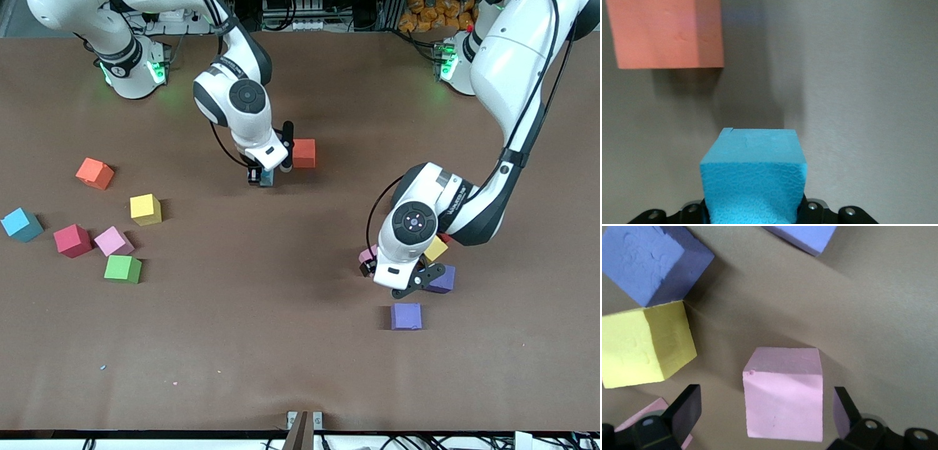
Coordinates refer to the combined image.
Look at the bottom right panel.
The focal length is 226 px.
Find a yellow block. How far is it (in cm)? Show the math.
Position in the image: (643, 345)
Edge pixels: (636, 308), (650, 383)
Size in the image = √((650 − 636)² + (383 − 308)²) = 76 px
Actual size ≈ 6.4 cm
Distance = focal length × actual size ÷ size in the image = 226 × 6.4 ÷ 76 = 19.0 cm
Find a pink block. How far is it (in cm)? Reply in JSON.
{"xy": [783, 395], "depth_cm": 17.4}
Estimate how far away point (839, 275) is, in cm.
21.2
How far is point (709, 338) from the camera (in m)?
0.239
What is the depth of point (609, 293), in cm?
24.3
